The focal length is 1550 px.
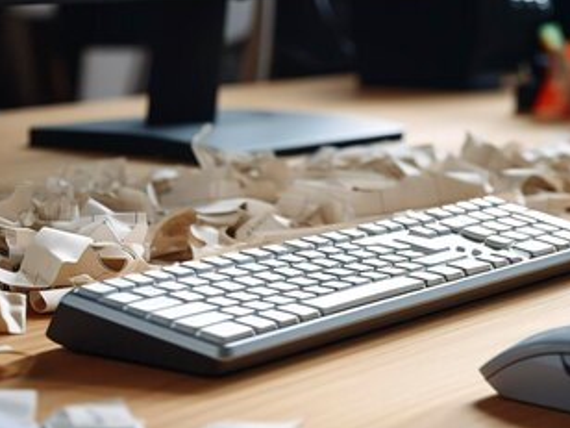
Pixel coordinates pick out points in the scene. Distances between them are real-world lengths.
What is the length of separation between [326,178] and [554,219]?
24 centimetres

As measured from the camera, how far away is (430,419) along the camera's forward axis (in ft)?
2.18

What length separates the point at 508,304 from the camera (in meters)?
0.87

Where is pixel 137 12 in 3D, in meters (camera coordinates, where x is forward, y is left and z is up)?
(3.03, 0.29, 0.39)

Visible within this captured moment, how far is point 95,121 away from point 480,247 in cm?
70

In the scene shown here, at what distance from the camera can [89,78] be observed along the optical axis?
11.3ft

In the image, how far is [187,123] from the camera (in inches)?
56.8

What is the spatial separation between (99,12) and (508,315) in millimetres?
2290

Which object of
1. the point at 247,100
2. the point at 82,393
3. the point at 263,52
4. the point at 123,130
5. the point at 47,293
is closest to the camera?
the point at 82,393

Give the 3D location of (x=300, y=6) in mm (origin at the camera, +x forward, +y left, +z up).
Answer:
(2193, -22, 293)

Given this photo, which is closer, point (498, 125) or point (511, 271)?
point (511, 271)

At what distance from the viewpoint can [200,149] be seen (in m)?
1.21

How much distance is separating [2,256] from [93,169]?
0.80ft

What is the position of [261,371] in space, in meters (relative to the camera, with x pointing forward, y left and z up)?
(0.73, 0.01, -0.07)

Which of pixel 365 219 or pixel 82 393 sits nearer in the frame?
pixel 82 393

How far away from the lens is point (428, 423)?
0.66 meters

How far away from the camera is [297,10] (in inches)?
86.8

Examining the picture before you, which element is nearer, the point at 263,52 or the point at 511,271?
the point at 511,271

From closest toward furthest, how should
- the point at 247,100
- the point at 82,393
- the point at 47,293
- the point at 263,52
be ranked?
the point at 82,393 → the point at 47,293 → the point at 247,100 → the point at 263,52

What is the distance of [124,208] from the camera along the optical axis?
107 cm

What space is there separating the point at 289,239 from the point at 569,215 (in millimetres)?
229

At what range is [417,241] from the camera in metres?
0.90

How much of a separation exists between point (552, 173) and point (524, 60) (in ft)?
2.85
